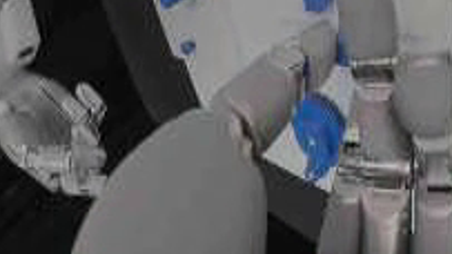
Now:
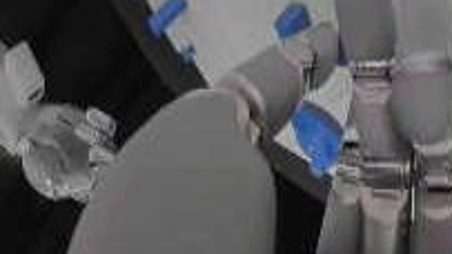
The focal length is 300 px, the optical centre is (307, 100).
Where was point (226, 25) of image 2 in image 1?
[235, 11]
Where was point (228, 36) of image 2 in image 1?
[235, 24]
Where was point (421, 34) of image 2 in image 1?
out of view
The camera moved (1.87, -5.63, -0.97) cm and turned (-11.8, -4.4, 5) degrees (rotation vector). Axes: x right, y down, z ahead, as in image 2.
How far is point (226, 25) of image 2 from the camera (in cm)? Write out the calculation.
In image 1: (235, 11)
Lens distortion: too large to triangulate
Depth ~ 24.7 cm
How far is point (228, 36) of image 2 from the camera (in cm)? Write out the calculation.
In image 1: (235, 24)
Lens distortion: too large to triangulate
Depth ~ 25.6 cm
